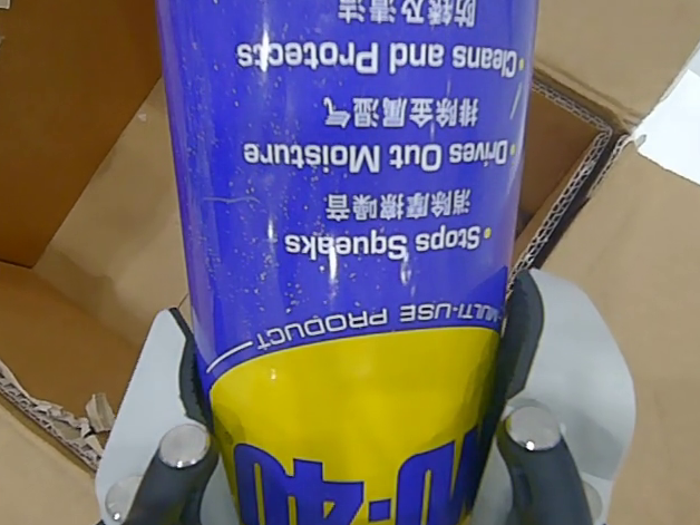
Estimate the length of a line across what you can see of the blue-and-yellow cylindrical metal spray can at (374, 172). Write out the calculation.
True span ~ 5.6 cm
Endpoints: (174, 172), (519, 172)
Span in the image = 519 - 174 = 345 px
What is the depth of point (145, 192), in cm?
39.6
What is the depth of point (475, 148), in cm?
8.0
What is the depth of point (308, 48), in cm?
6.9
